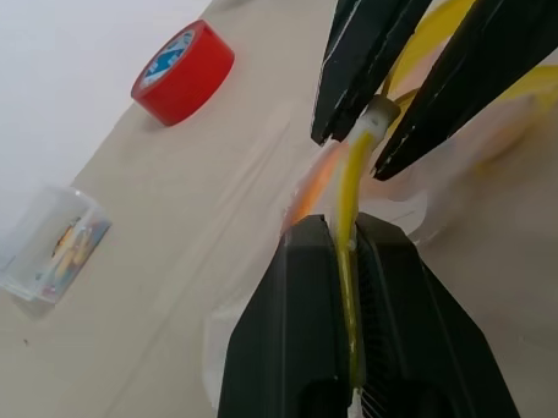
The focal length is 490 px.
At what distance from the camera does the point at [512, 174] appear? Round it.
Its depth is about 0.19 m.

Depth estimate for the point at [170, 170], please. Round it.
About 0.45 m.

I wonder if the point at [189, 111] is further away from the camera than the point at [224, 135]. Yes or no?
Yes

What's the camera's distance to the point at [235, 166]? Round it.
0.36 m, roughly.

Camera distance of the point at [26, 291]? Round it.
Roughly 0.45 m.

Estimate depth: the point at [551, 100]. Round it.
I'd say 0.20 m.

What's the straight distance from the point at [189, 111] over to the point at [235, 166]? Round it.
It comes to 0.17 m.

